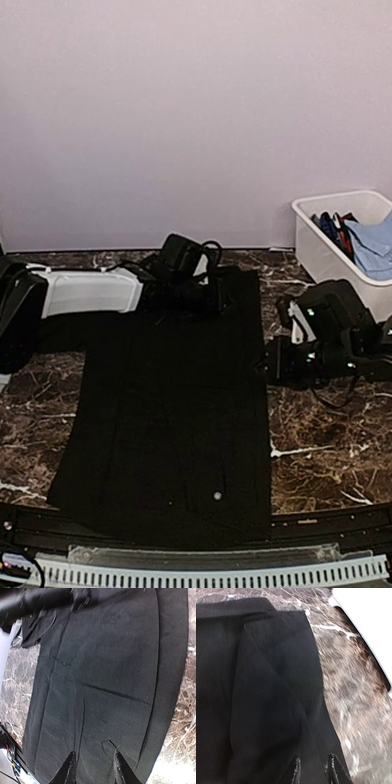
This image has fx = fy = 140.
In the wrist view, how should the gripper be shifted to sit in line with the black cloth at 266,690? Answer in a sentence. Aligning the claw with the black cloth at 266,690 in the gripper's frame takes 0.048 meters to the left and 0.028 meters up.
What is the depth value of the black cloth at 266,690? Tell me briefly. The black cloth at 266,690 sits 0.136 meters from the camera.
